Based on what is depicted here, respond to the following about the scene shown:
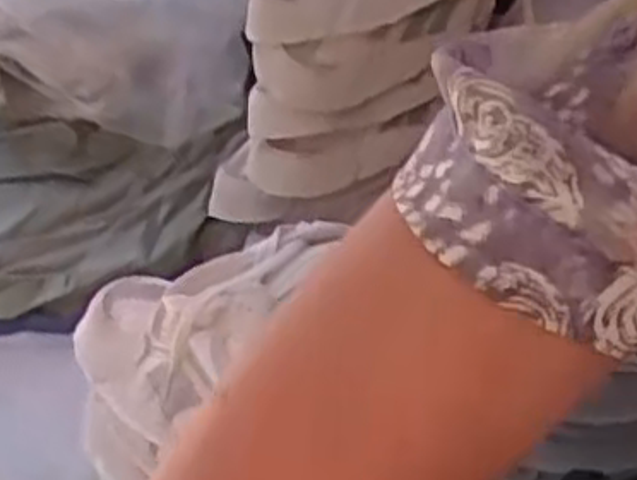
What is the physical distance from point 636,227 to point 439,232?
0.047m

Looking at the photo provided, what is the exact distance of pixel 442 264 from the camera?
0.864ft

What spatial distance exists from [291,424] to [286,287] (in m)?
0.310

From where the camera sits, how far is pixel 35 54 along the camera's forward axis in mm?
1073

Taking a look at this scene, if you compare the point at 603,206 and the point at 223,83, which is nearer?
the point at 603,206

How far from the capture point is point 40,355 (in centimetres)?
97.4

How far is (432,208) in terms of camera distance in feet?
0.871

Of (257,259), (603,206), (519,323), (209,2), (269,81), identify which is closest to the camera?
(603,206)

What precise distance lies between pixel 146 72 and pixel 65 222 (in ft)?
0.575

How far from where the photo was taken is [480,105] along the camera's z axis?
257 millimetres

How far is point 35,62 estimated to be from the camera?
1.076 metres

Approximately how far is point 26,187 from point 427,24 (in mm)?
428

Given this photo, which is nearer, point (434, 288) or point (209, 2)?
point (434, 288)

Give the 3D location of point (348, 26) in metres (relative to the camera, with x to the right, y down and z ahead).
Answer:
(0.024, -0.168, 0.885)

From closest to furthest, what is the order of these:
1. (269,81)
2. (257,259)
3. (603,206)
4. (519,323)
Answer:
(603,206) < (519,323) < (257,259) < (269,81)

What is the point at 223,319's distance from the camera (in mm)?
574

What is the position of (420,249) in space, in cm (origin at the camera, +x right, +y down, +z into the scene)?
(2.4, 0.2, 26.6)

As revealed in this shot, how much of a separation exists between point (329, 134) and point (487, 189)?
0.619 meters

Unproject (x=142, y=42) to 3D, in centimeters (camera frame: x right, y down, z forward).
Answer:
(-16.9, -19.1, 109.8)

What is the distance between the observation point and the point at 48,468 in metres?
0.884

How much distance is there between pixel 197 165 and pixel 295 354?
0.842 meters

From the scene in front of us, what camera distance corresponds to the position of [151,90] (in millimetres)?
1136
